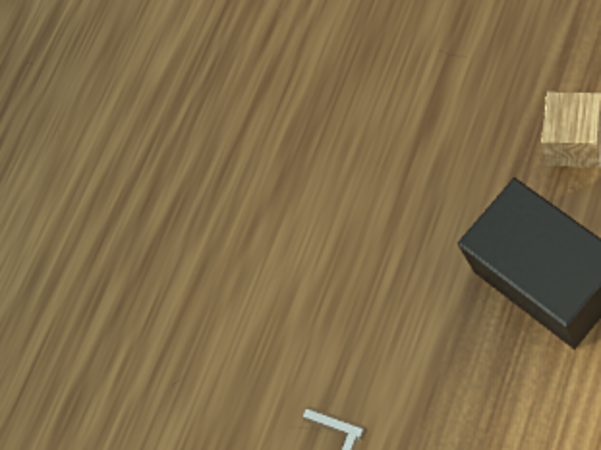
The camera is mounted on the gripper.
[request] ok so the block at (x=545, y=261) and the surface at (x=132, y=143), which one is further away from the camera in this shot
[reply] the surface at (x=132, y=143)
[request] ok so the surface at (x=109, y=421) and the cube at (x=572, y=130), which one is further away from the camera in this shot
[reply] the surface at (x=109, y=421)
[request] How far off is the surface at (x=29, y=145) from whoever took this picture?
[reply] 56.2 centimeters
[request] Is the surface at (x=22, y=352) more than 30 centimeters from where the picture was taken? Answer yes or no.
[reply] yes
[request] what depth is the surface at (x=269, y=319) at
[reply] 46.5 centimeters
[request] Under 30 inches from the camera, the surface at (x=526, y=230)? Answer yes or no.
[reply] yes
